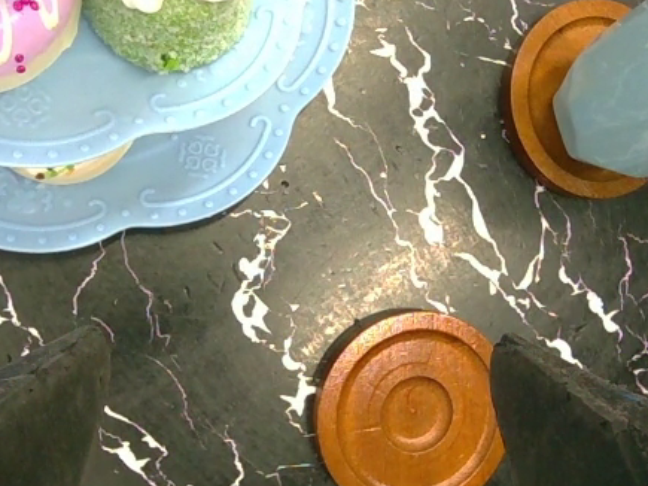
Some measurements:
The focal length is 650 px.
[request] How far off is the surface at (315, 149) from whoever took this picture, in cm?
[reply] The camera is 33.1 cm from the surface at (315, 149).
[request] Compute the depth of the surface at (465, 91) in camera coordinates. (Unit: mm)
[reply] I'd say 352 mm.
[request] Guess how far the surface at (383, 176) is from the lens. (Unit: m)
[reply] The camera is 0.340 m from the surface at (383, 176).
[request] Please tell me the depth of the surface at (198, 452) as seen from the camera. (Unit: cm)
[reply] 31.7 cm, roughly.
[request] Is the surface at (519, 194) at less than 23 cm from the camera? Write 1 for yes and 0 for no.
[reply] 0
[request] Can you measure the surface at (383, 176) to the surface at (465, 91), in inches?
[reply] Roughly 2.6 in in a straight line.
